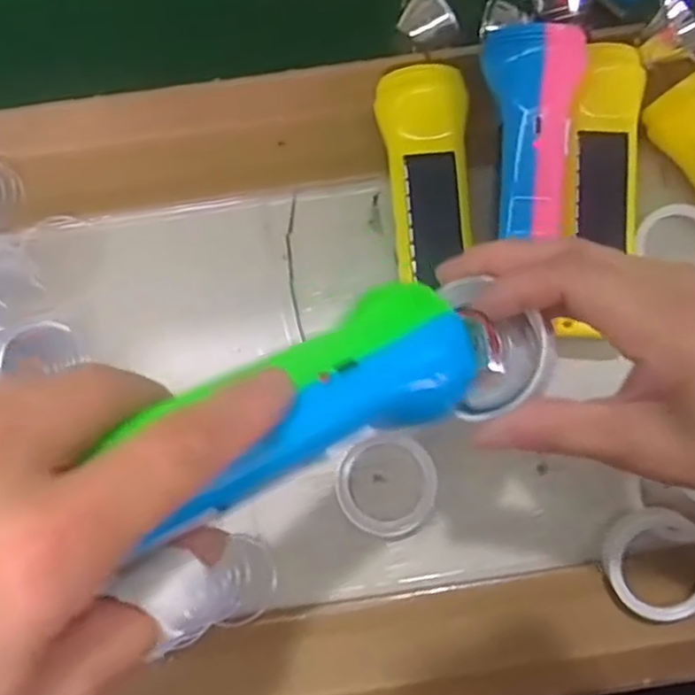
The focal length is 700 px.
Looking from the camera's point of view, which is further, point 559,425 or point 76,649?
point 559,425

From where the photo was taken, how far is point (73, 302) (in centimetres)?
40.5

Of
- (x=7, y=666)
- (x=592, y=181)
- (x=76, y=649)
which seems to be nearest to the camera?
(x=7, y=666)

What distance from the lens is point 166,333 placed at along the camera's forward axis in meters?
0.409

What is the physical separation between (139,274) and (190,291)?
0.103 feet

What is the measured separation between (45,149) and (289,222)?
0.495ft

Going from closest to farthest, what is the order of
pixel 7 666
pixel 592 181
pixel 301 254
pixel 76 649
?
1. pixel 7 666
2. pixel 76 649
3. pixel 592 181
4. pixel 301 254

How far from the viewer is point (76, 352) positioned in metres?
0.401

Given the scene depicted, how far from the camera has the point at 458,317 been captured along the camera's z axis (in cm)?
23.9

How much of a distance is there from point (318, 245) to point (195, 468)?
0.864ft

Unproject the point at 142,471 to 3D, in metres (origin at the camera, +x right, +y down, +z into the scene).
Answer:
(-0.044, 0.026, 0.153)

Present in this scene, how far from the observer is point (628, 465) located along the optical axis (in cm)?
24.5

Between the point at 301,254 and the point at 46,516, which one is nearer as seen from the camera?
the point at 46,516

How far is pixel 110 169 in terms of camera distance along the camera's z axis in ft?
1.390

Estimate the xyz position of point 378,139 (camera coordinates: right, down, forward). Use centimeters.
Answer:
(1.8, -11.8, 39.1)

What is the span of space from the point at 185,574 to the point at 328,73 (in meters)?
0.291

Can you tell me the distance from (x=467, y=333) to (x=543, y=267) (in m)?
0.034

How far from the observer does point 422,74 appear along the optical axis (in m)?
0.367

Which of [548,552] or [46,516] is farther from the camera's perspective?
[548,552]

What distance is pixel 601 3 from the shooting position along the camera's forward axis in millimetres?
422

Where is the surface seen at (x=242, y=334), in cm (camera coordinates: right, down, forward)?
(-6.1, -0.8, 40.7)

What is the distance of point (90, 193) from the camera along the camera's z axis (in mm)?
426

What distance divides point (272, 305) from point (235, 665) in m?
0.192
